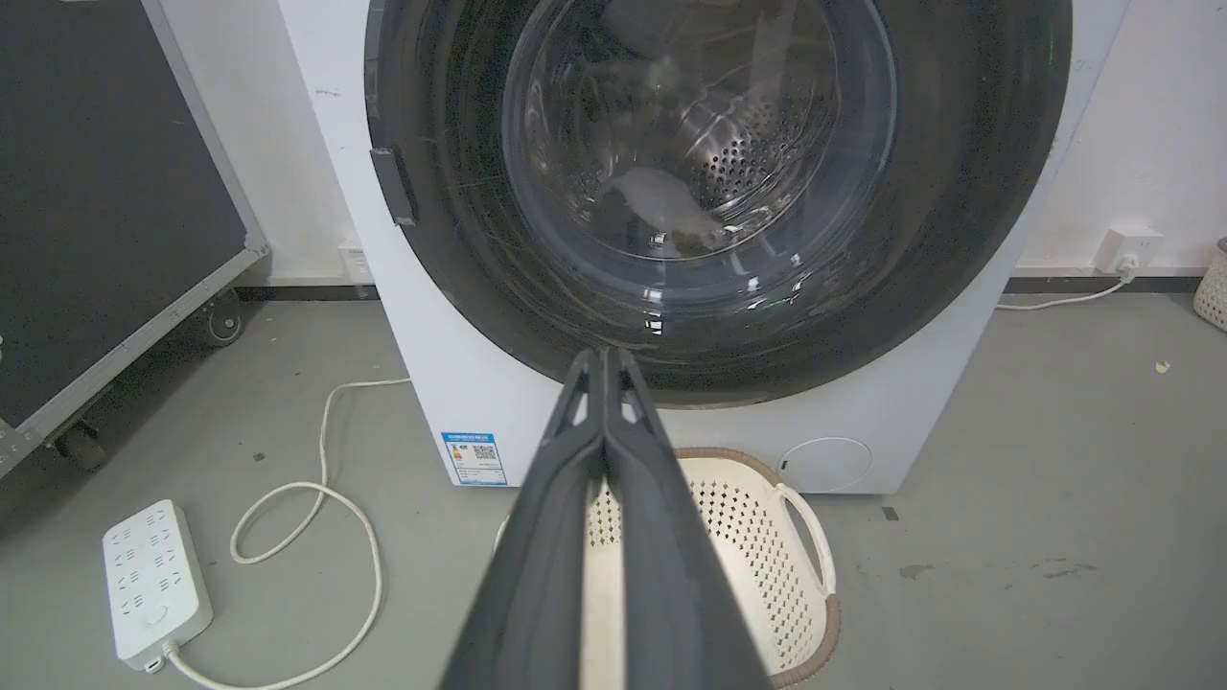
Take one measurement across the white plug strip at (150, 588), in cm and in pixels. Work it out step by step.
True size ≈ 11.7 cm
Edge pixels: (109, 600), (201, 574)
Apparent size = √((201 - 109)² + (600 - 574)²) = 96 px
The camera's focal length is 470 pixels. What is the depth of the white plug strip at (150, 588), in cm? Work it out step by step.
Depth = focal length × true size / apparent size = 470 × 11.7 / 96 = 57.3 cm
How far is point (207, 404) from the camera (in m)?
0.894
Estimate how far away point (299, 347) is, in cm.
102.8
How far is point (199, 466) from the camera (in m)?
0.769
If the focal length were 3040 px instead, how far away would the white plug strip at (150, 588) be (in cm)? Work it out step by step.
Depth = focal length × true size / apparent size = 3040 × 11.7 / 96 = 370.5 cm
